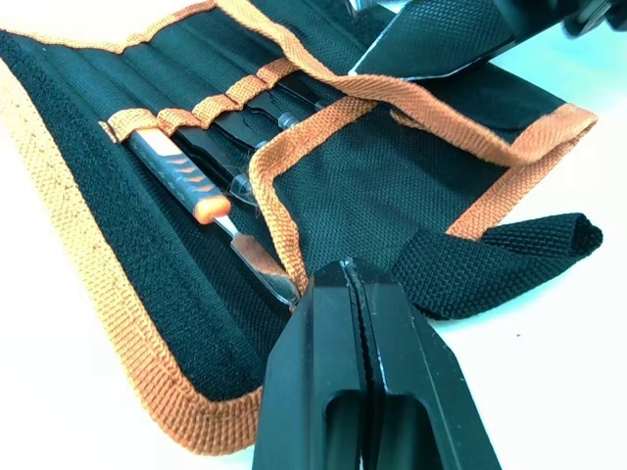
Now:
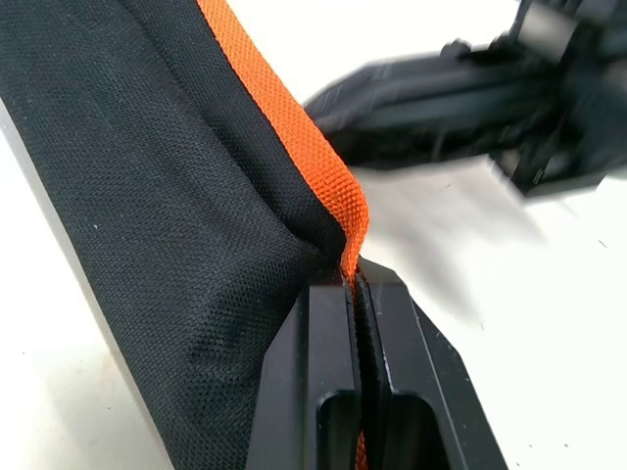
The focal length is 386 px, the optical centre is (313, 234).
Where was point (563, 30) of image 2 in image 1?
out of view
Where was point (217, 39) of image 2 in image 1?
out of view
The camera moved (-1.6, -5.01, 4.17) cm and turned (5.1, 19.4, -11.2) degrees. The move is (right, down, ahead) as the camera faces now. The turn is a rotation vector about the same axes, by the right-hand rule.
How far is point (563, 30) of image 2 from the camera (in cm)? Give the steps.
In image 1: out of view, so can't triangulate
Depth ≈ 10.4 cm
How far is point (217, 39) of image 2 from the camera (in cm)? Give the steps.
In image 1: out of view, so can't triangulate
Depth ≈ 11.1 cm
